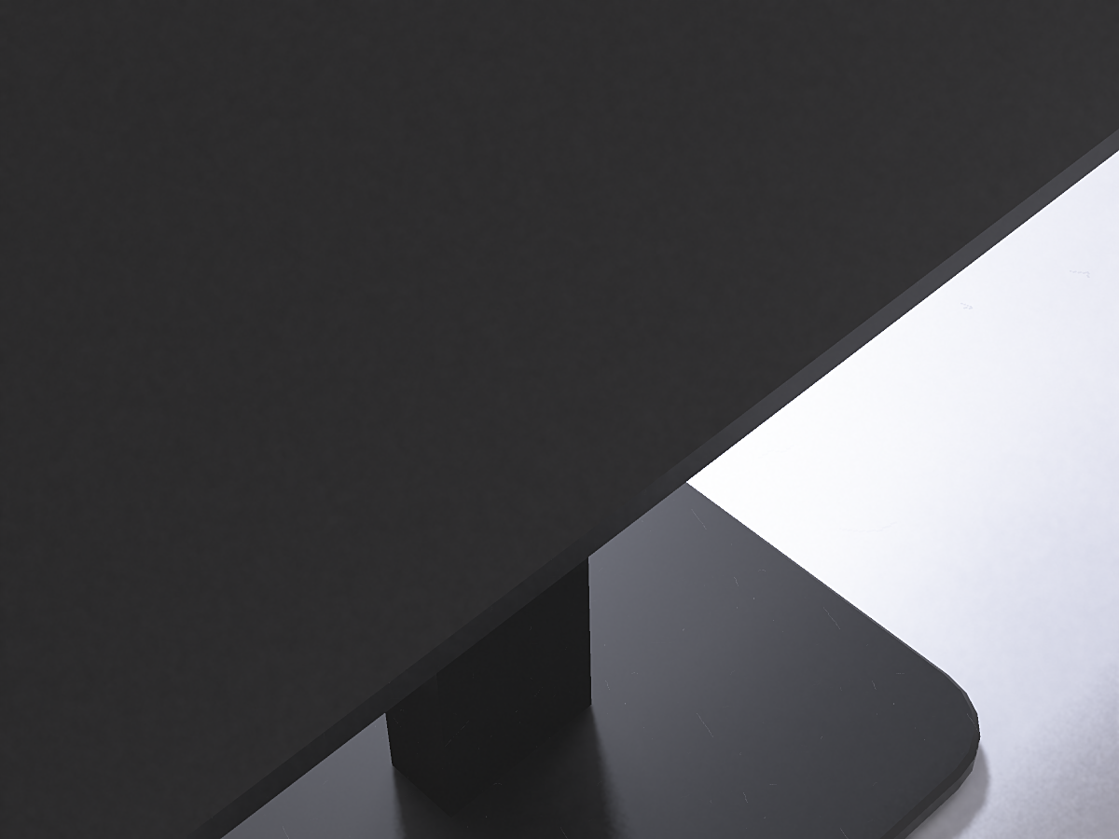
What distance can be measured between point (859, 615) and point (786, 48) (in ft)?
0.705

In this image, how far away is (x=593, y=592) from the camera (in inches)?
27.88

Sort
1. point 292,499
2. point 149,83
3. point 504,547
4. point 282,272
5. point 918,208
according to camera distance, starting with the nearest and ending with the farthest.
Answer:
point 149,83
point 282,272
point 292,499
point 504,547
point 918,208

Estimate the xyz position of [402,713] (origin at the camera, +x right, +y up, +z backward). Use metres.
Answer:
(-0.043, -0.080, -0.639)

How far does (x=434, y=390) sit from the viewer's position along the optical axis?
517 mm

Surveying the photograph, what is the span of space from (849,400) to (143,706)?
0.335 metres

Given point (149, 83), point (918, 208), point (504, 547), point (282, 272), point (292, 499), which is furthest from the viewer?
point (918, 208)

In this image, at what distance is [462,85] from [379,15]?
0.109 feet

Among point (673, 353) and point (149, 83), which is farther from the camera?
point (673, 353)

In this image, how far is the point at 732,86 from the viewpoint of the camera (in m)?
0.538

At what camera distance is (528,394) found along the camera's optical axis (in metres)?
0.546

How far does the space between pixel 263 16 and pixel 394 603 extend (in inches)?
7.08

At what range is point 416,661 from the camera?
57.4 centimetres

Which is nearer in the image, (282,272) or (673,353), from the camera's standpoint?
(282,272)

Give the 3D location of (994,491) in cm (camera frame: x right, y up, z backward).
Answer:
(13.8, -2.3, -74.5)

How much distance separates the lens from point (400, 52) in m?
0.447

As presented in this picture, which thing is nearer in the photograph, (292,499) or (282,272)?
(282,272)

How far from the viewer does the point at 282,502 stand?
1.634ft

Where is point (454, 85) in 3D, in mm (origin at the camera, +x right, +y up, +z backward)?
(-21, 66, -464)

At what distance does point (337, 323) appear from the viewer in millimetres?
478

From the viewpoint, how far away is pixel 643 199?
536mm

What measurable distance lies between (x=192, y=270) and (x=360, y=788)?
0.260 meters

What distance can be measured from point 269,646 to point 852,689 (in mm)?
219
